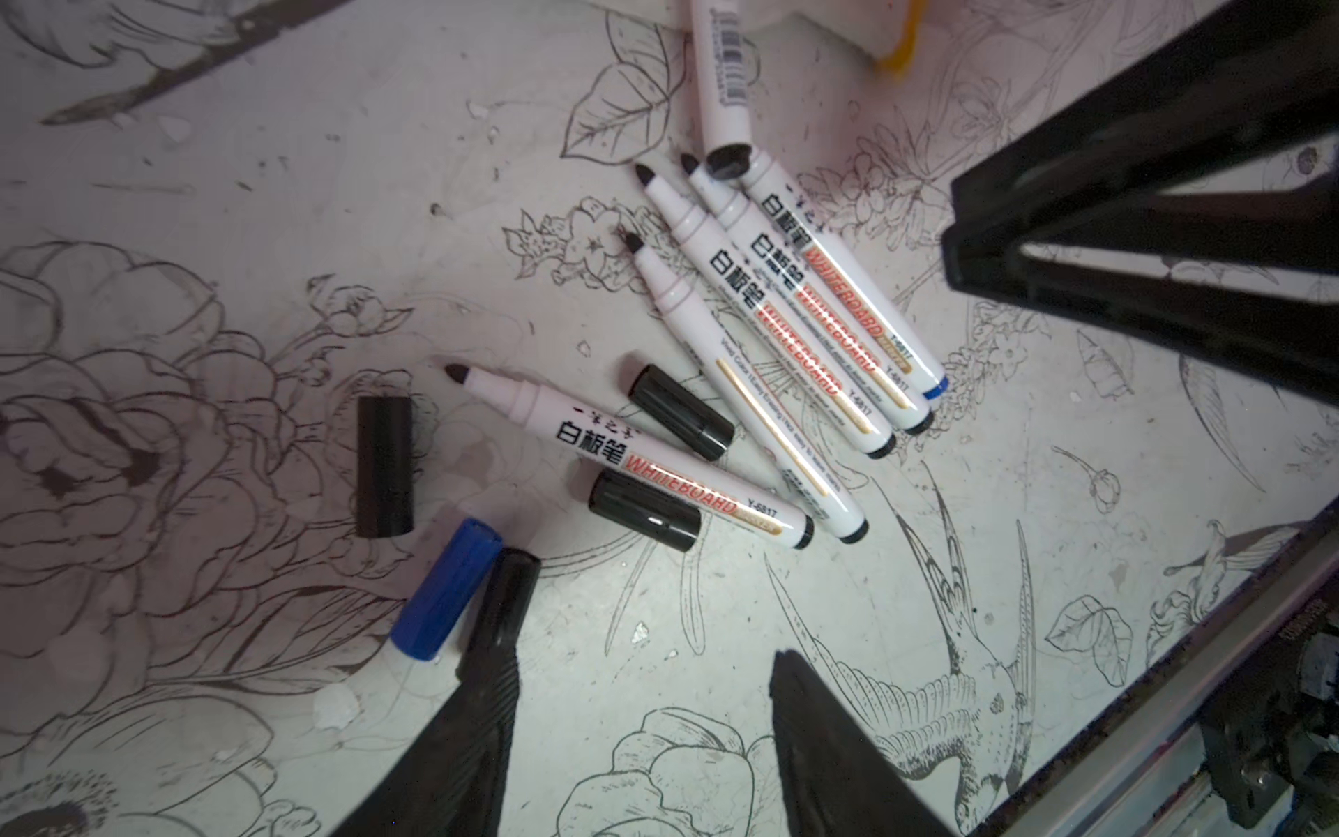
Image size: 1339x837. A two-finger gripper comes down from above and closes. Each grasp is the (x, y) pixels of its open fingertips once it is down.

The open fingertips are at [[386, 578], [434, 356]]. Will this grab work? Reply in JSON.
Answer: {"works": false, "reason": "blocked"}

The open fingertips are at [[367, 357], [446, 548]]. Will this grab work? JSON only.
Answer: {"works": false, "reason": "blocked"}

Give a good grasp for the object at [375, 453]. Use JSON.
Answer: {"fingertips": [[311, 465], [457, 459]]}

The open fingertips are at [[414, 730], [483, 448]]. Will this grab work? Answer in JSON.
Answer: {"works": true}

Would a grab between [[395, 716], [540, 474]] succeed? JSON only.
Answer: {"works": true}

